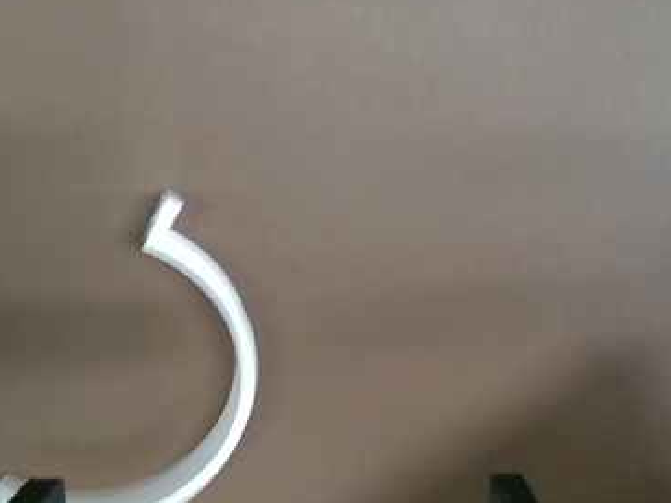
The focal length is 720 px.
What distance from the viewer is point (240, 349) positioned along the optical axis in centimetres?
35.8

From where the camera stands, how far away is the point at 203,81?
334 millimetres

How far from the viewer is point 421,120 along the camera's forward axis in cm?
36.8

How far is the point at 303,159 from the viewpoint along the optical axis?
14.03 inches

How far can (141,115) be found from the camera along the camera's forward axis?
0.330 metres

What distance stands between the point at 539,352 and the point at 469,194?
108 millimetres

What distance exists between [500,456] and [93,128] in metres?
0.296

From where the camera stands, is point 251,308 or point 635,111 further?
point 635,111

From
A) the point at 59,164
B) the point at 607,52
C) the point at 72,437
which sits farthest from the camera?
the point at 607,52

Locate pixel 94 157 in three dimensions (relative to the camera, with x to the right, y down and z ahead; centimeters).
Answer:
(-11.2, -4.4, 32.9)

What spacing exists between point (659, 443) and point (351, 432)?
211mm

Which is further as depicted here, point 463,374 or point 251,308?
point 463,374

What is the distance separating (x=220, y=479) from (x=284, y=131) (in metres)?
0.188

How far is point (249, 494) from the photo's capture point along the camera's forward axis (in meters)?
0.393

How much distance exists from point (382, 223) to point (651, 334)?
0.634 feet

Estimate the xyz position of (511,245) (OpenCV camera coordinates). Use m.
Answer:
(0.098, -0.003, 0.401)

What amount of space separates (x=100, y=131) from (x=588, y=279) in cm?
28.2

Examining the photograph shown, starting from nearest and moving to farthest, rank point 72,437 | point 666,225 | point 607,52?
point 72,437 < point 607,52 < point 666,225

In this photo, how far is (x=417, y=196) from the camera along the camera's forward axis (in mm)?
378

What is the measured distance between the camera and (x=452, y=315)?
1.314ft

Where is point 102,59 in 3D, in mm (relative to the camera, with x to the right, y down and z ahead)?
(-106, -87, 320)

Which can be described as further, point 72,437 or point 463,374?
point 463,374

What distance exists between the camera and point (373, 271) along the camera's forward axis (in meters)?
0.381
